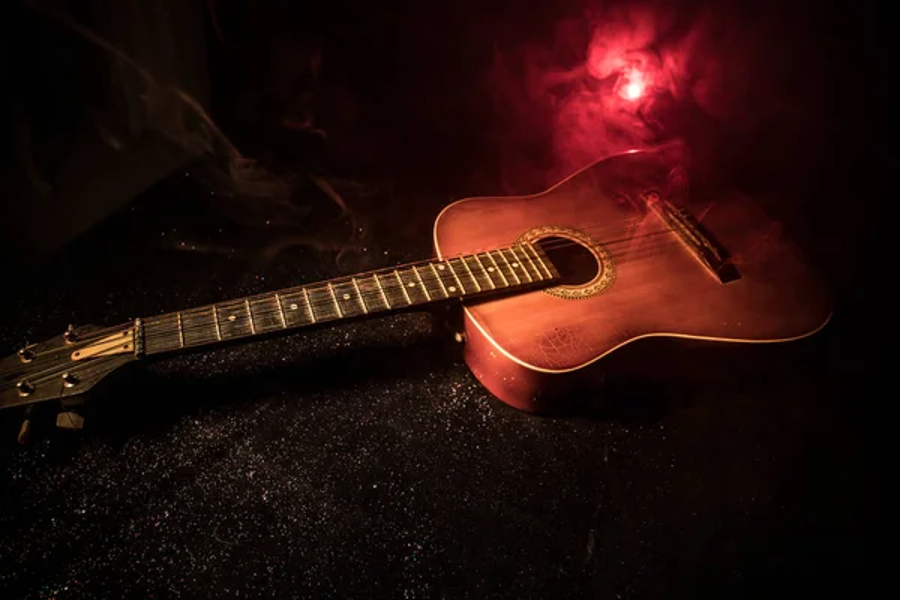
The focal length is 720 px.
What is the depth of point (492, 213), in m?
0.855
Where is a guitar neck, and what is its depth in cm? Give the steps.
Pixel: (348, 297)
Edges: (141, 336), (549, 261)
Size in the image = sqrt((549 - 141)**2 + (336 - 261)**2) = 415 px
Actual size ~ 41.6 cm
Distance from the camera = focal length * actual size / size in the image = 720 * 41.6 / 415 = 72.2 cm
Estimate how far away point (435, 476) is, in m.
0.732
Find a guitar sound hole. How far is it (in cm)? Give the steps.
Pixel: (570, 260)
Edges: (540, 239), (593, 278)
Size in the image = sqrt((593 - 540)**2 + (278 - 239)**2) = 66 px
Actual size ~ 7.9 cm
Distance from the camera = focal length * actual size / size in the image = 720 * 7.9 / 66 = 86.2 cm
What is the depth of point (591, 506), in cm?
72.8
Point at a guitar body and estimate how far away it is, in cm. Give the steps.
Pixel: (623, 276)
Edges: (440, 255), (803, 264)
Size in the image = sqrt((803 - 440)**2 + (264 - 255)**2) = 363 px
Actual size ~ 40.2 cm
Distance from the camera = focal length * actual size / size in the image = 720 * 40.2 / 363 = 79.7 cm
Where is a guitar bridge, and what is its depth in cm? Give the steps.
Pixel: (695, 237)
Edges: (648, 192), (735, 279)
Size in the image = sqrt((735 - 648)**2 + (279 - 192)**2) = 123 px
Actual size ~ 14.4 cm
Distance from the camera = focal length * actual size / size in the image = 720 * 14.4 / 123 = 84.3 cm
